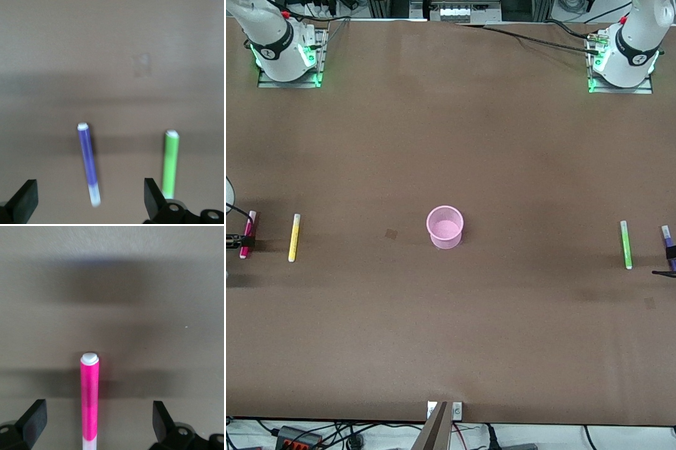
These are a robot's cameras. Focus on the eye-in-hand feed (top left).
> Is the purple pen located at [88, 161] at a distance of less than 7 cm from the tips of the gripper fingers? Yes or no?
no
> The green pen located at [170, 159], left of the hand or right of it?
right
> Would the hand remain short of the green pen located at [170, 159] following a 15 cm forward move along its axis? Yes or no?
no
